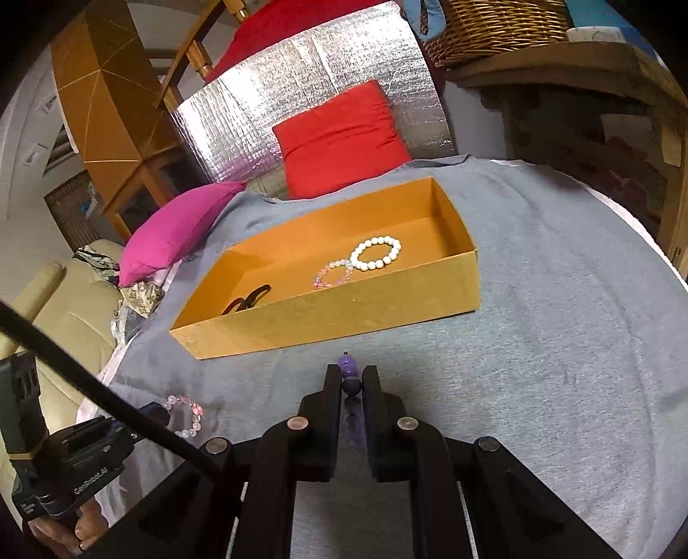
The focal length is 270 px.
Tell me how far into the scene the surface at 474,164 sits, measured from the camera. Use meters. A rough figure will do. Estimated at 0.47 m.
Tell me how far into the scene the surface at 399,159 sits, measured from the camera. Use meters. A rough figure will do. Estimated at 0.68 m.
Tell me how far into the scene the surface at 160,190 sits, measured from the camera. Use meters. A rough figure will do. Estimated at 0.77 m.
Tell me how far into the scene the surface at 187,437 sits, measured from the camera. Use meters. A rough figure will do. Estimated at 0.23 m.
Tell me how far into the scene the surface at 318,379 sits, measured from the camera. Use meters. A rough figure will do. Estimated at 0.23 m.
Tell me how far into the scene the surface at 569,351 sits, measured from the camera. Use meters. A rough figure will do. Estimated at 0.15 m.
